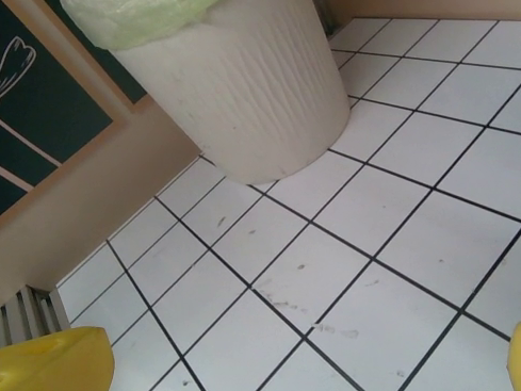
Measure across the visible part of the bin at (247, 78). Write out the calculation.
True size: about 21.3 cm
Edges: (179, 126), (323, 32)
Apparent size = sqrt((323 - 179)^2 + (126 - 32)^2) = 172 px
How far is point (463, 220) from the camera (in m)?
0.398
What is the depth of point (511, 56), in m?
0.524
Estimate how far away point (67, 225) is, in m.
0.692
